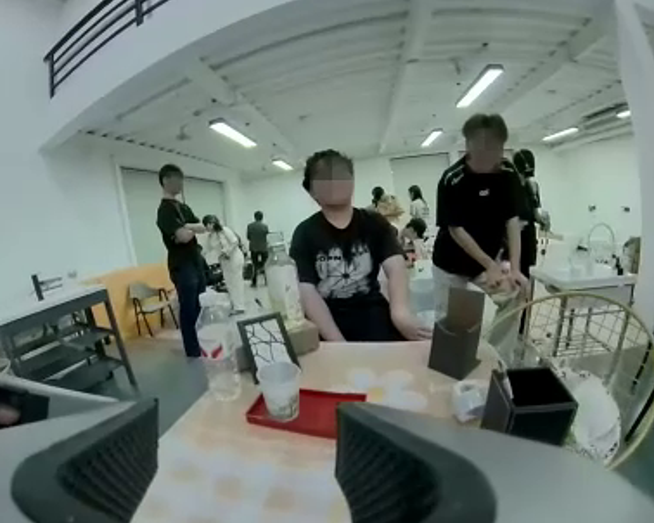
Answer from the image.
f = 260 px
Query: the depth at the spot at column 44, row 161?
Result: 5.3 ft
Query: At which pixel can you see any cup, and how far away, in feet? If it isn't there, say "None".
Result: column 279, row 390, 1.2 ft
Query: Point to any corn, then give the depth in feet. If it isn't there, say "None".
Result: None
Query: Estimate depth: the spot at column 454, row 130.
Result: 17.2 ft
